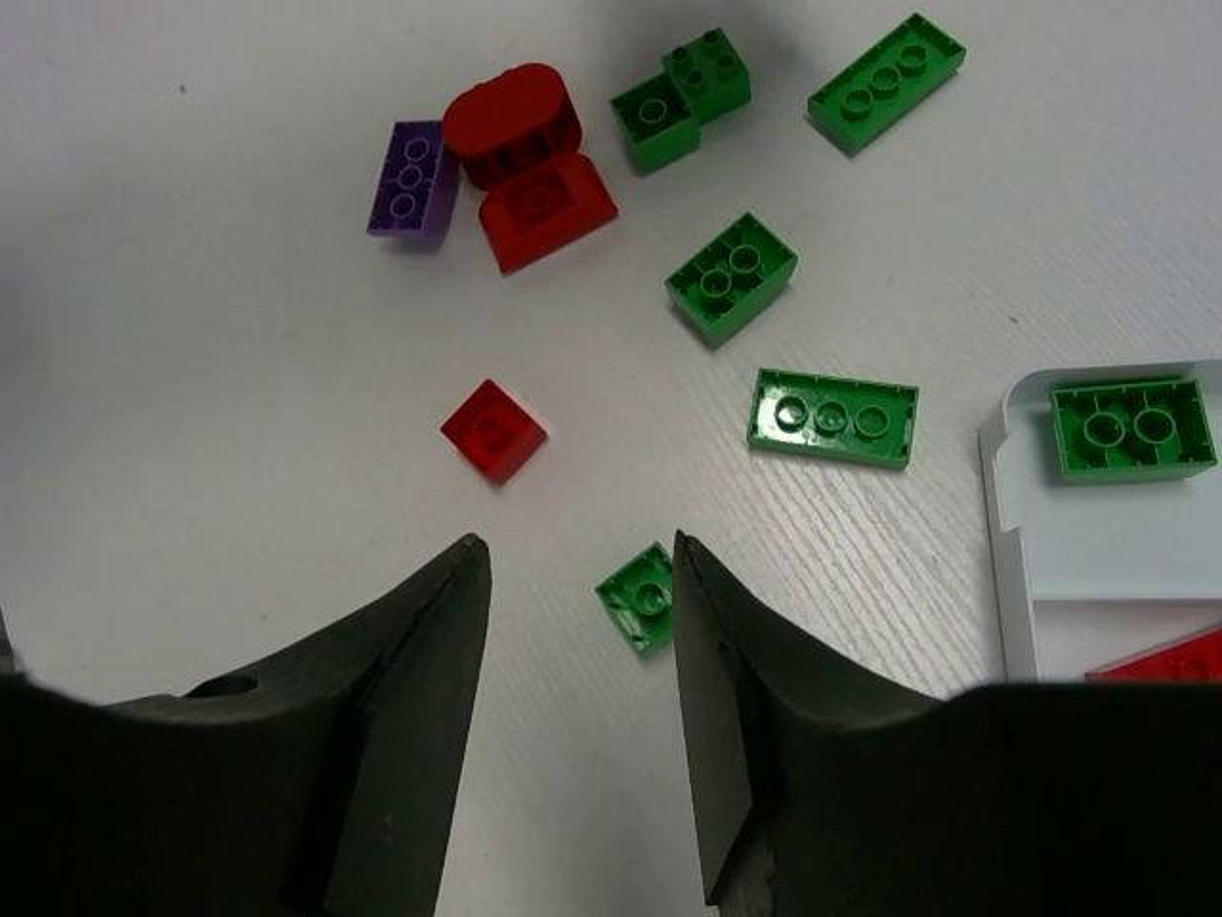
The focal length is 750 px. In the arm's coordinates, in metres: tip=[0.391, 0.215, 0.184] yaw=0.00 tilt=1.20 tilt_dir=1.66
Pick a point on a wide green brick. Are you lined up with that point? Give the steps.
Wide green brick: at (1133, 425)
Spot straight below the gripper: (679, 631)
Gap right in the image ≈ 0.167 m
Gap up in the image ≈ 0.068 m
Image right, in the arm's axes = (cos(yaw), sin(yaw)) = (cos(0.00), sin(0.00)) = (1.000, 0.000)
Image up, in the arm's axes = (-sin(yaw), cos(yaw)) = (0.000, 1.000)
Move = gap right × image right + gap up × image up = 0.167 × (1.000, 0.000) + 0.068 × (0.000, 1.000) = (0.167, 0.068) m
Target = tip + move = (0.391, 0.215) + (0.167, 0.068) = (0.558, 0.283) m
Length of the move = √(0.167² + 0.068²) = 0.180 m
Lined up (within 0.02 m)? 0.180 ≥ 0.02, so no
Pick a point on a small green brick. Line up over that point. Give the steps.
Small green brick: at (638, 597)
Spot straight below the gripper: (679, 631)
Gap right in the image ≈ -0.014 m
Gap up in the image ≈ 0.012 m
Image right, in the arm's axes = (cos(yaw), sin(yaw)) = (cos(0.00), sin(0.00)) = (1.000, 0.000)
Image up, in the arm's axes = (-sin(yaw), cos(yaw)) = (0.000, 1.000)
Move = gap right × image right + gap up × image up = -0.014 × (1.000, 0.000) + 0.012 × (0.000, 1.000) = (-0.014, 0.012) m
Target = tip + move = (0.391, 0.215) + (-0.014, 0.012) = (0.377, 0.227) m
Length of the move = √((-0.014)² + 0.012²) = 0.018 m
Lined up already (within 0.02 m)? 0.018 < 0.02, so yes
